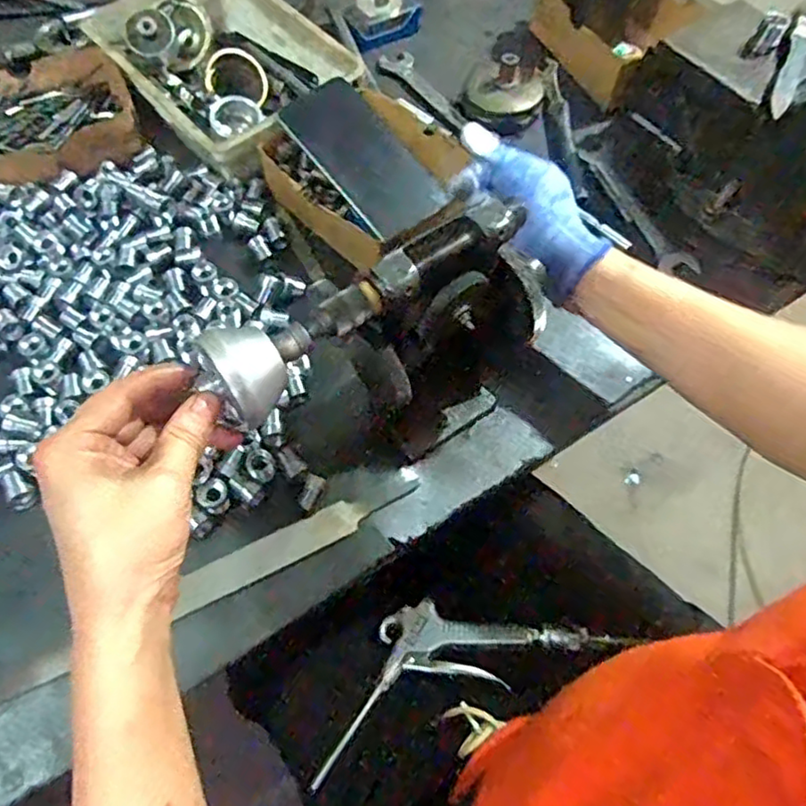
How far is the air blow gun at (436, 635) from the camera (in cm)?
51.8
